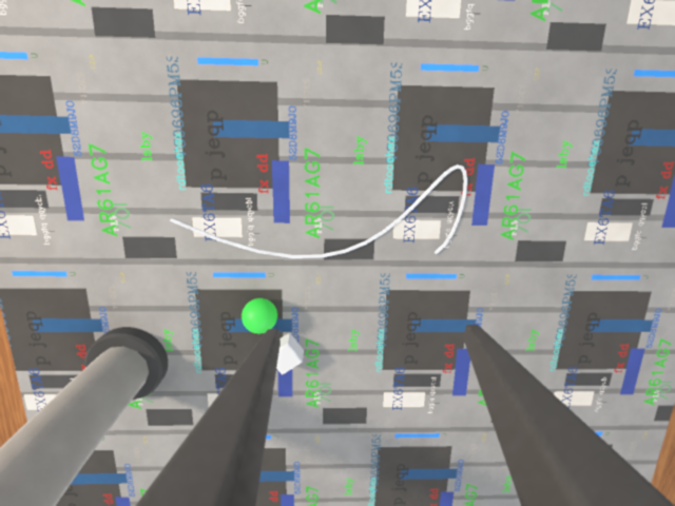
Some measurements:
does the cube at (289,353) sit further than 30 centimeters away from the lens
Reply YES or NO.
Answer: YES.
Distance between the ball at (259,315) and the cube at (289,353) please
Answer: Approximately 6.1 centimeters.
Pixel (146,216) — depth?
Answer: Approximately 40.7 centimeters.
